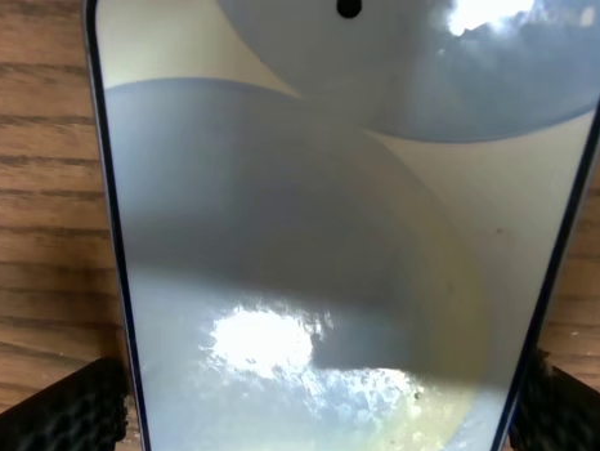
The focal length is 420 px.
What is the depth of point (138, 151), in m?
0.07
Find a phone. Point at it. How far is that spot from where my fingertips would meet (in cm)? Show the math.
Where the fingertips would meet: pixel (298, 380), depth ≈ 9.5 cm
Phone: pixel (350, 141), depth ≈ 6.9 cm
Forward = object depth − fingertip depth = 6.9 − 9.5 = -2.6 cm
Right of the fingertips ≈ 0.9 cm
Down from the fingertips ≈ -4.9 cm
Distance = √(forward² + right² + down²) = √((-2.6)² + 0.9² + (-4.9)²) = 5.6 cm
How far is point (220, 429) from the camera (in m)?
0.10
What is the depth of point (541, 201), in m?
0.07
